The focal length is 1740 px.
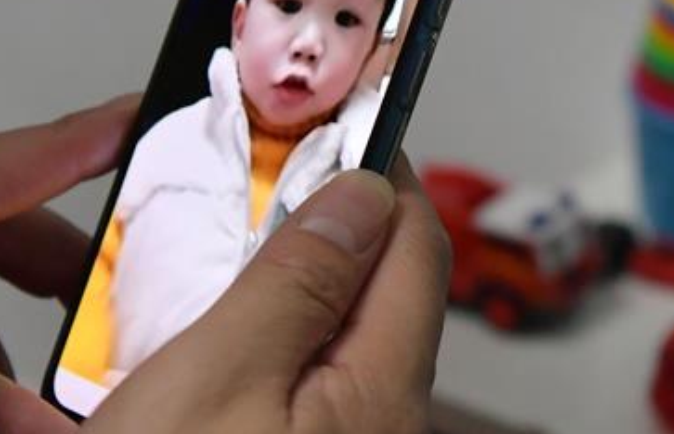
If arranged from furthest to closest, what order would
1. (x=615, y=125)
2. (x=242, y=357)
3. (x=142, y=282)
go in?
(x=615, y=125)
(x=142, y=282)
(x=242, y=357)

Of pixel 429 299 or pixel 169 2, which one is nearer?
pixel 429 299

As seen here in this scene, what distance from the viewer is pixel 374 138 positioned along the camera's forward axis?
38cm

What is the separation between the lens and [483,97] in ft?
2.38

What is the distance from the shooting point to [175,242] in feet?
1.36

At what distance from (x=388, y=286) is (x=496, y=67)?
363mm

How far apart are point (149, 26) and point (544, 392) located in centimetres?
30

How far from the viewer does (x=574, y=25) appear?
2.55 feet

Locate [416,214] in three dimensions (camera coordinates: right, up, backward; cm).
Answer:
(2, 0, -39)

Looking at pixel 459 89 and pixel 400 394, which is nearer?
pixel 400 394

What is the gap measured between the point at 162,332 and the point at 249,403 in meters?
0.08

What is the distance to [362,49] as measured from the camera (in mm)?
388

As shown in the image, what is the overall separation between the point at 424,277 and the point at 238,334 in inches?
2.0

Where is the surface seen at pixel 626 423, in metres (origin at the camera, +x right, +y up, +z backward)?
(0.11, -0.08, -0.68)

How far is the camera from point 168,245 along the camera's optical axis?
0.42 m

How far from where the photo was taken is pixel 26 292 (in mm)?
451

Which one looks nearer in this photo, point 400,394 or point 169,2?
point 400,394

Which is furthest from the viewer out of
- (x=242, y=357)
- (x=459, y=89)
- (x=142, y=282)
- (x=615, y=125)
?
(x=615, y=125)

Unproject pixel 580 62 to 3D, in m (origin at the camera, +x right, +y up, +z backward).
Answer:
(0.11, 0.07, -0.79)

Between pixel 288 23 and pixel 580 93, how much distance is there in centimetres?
42

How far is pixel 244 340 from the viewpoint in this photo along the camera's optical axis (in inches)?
13.6

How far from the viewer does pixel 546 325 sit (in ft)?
2.42
